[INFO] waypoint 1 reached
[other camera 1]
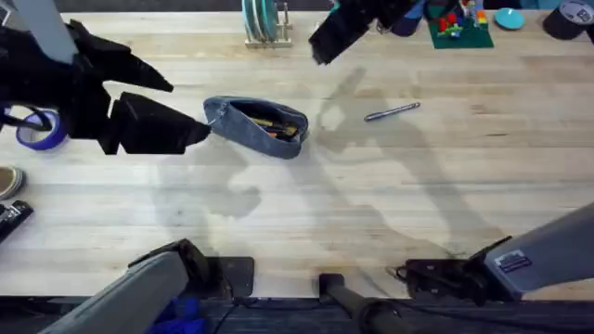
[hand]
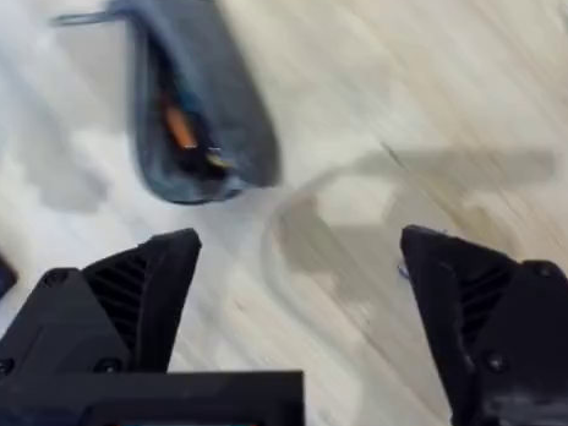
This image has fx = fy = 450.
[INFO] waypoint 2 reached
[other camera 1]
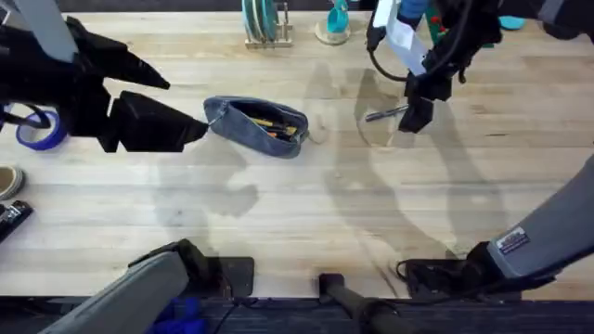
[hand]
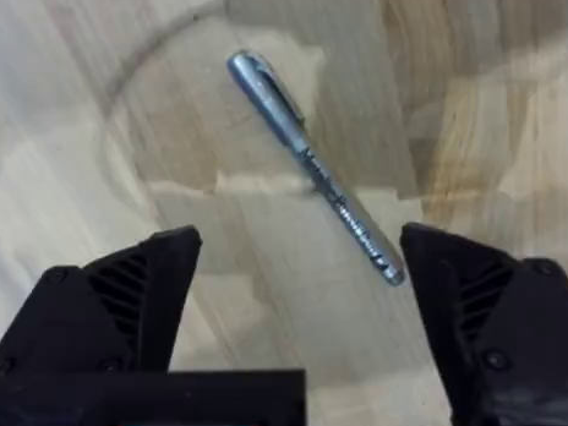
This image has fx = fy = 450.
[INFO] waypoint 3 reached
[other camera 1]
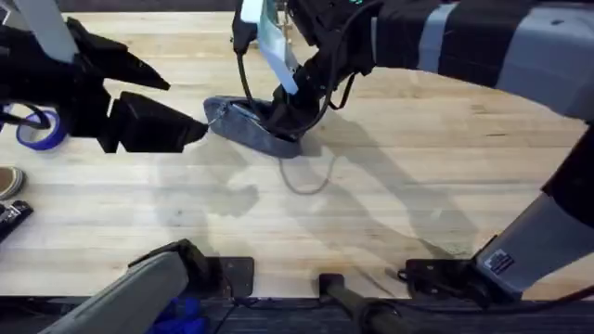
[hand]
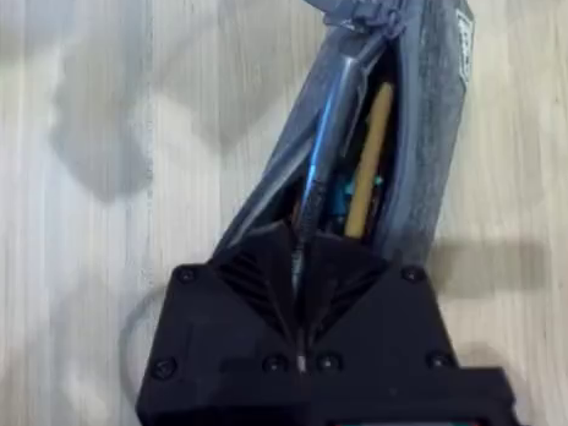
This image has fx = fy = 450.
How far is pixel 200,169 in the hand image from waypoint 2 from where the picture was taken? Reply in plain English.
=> The camera sees pixel 200,169 in the hand image from waypoint 2 at a depth of 22.4 centimeters.
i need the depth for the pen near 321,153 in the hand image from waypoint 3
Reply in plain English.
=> The estimated depth of the pen near 321,153 in the hand image from waypoint 3 from the camera is 18.5 centimeters.
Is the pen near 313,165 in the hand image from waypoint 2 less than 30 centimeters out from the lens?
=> Yes.
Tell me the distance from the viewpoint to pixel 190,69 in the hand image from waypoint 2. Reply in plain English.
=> The camera sees pixel 190,69 in the hand image from waypoint 2 at a depth of 20.1 centimeters.
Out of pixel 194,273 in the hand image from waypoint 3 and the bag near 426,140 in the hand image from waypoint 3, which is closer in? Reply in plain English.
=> Comparing how far pixel 194,273 in the hand image from waypoint 3 and the bag near 426,140 in the hand image from waypoint 3 are from the camera, the nearer is pixel 194,273 in the hand image from waypoint 3.
